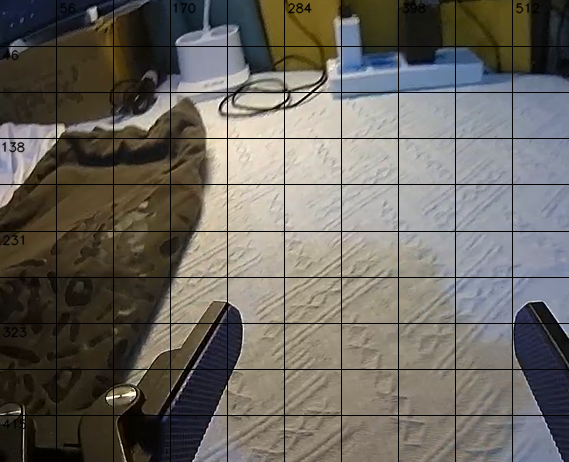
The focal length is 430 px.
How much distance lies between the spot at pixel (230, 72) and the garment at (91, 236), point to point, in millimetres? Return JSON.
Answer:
{"result_mm": 327}
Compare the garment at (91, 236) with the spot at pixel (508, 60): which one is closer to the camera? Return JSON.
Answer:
{"result": "garment at (91, 236)"}
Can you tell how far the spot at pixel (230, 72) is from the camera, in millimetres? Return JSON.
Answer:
{"result_mm": 553}
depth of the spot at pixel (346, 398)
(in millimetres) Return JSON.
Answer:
{"result_mm": 211}
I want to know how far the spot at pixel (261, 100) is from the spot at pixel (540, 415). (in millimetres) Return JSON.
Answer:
{"result_mm": 444}
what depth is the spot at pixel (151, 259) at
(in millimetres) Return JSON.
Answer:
{"result_mm": 319}
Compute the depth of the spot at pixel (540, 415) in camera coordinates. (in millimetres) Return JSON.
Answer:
{"result_mm": 169}
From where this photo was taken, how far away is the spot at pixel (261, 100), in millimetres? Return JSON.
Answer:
{"result_mm": 500}
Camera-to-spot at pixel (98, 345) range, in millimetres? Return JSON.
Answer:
{"result_mm": 253}
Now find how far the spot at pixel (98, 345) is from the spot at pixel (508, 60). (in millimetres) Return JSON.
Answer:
{"result_mm": 529}
